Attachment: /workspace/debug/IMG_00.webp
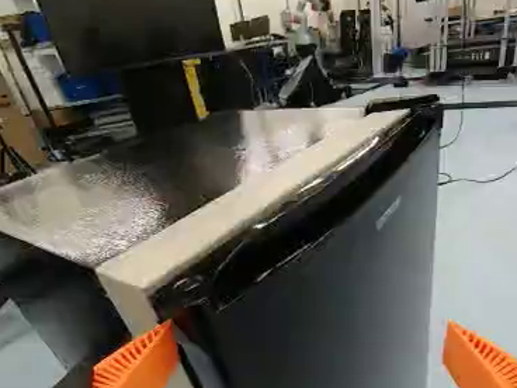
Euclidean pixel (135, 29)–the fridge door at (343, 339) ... 3.4 meters
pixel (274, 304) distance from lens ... 0.2 meters
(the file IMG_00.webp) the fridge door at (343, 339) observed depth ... 0.3 meters
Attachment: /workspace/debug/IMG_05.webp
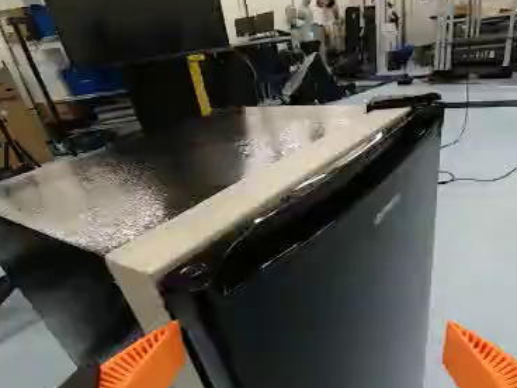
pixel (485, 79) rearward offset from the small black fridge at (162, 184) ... 5.1 meters
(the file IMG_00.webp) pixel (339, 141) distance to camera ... 0.4 meters
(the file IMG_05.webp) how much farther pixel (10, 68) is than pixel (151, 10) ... 1.2 meters
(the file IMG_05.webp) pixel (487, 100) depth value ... 4.1 meters
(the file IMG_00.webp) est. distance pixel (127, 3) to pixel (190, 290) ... 3.3 meters
